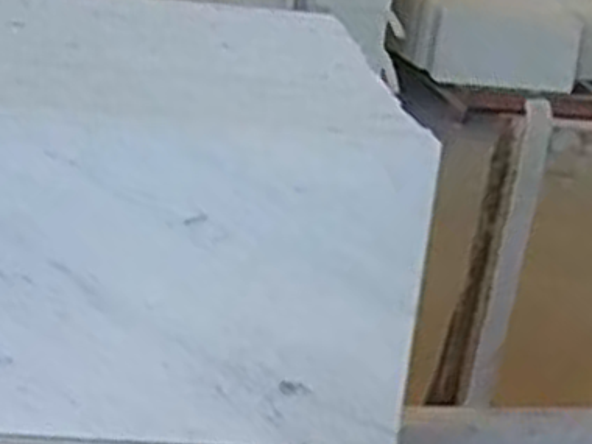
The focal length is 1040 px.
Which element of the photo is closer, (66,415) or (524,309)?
(66,415)

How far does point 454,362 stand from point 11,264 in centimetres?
99.2

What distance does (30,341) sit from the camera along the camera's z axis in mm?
920

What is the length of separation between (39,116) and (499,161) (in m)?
0.889

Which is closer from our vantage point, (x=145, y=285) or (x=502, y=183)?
(x=145, y=285)

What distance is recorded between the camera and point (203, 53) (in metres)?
1.095

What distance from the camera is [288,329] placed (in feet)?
3.239

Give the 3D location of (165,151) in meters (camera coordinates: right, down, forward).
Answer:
(-0.118, -0.064, 0.951)

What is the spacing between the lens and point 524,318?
88.45 inches

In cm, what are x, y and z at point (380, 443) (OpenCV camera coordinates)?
(7.7, 21.2, 104.0)

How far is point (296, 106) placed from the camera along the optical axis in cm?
102.6

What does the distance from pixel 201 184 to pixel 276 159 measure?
0.074 m

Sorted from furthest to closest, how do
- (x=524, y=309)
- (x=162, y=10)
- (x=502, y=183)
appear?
1. (x=524, y=309)
2. (x=502, y=183)
3. (x=162, y=10)

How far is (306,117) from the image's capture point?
100.8cm

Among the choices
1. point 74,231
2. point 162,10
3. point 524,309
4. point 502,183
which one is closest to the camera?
point 74,231

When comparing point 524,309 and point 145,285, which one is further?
point 524,309

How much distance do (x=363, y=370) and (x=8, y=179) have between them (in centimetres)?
37.9

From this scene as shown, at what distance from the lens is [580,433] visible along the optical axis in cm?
174.2

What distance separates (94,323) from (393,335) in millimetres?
282

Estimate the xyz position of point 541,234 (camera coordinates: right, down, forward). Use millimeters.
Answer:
(456, 23, 2151)

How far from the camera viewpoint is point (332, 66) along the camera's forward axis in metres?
1.142

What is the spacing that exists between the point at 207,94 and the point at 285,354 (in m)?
0.262

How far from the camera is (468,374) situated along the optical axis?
5.616 feet
